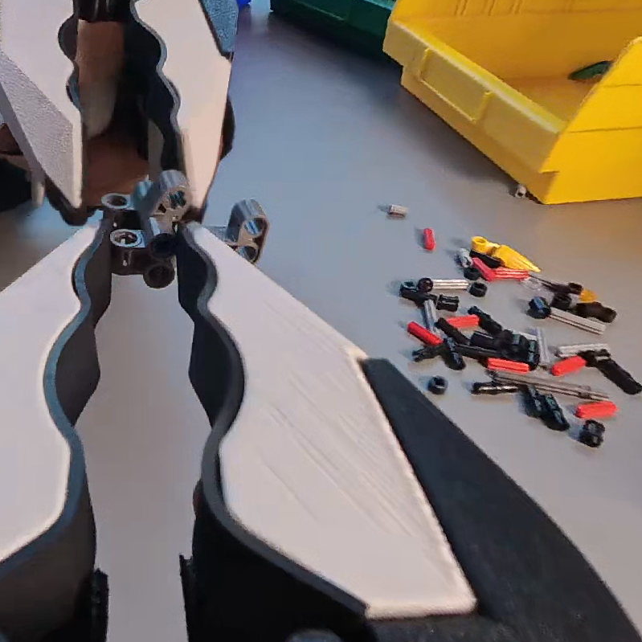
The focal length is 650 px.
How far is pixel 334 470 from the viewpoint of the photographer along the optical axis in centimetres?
8.1

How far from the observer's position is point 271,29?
62.2cm

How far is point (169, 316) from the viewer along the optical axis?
0.292 m

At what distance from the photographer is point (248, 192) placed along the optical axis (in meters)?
0.388

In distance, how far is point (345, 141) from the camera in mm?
458

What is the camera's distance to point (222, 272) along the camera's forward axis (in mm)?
114
